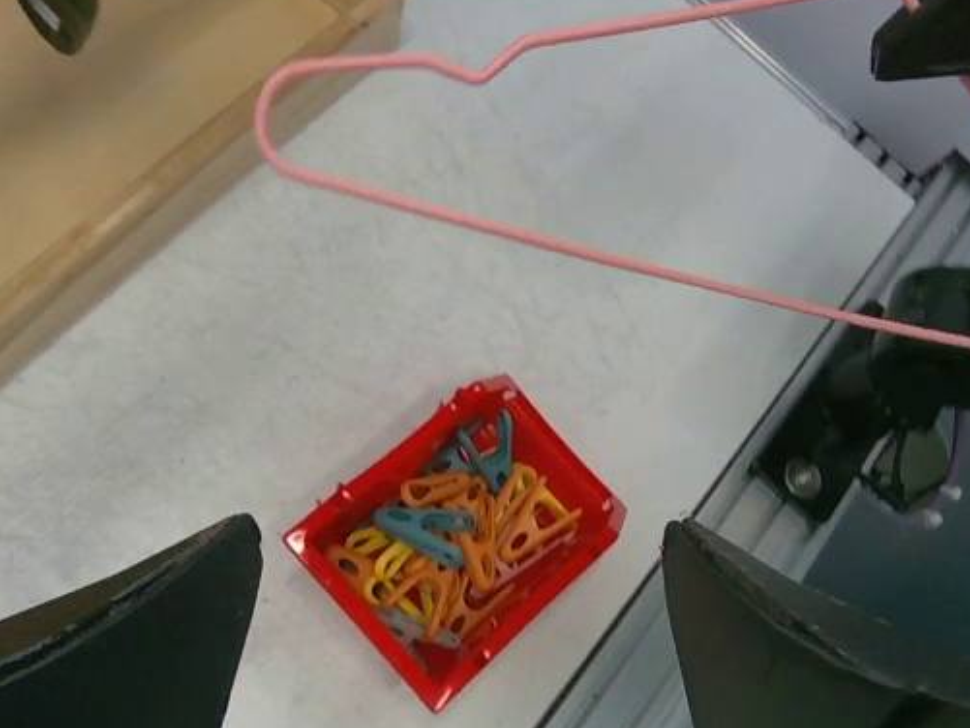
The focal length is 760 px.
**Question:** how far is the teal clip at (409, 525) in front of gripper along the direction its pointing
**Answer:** About 15.2 cm, forward only.

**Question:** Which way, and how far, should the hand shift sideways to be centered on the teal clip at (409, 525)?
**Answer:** 4.2 cm to the left, approximately.

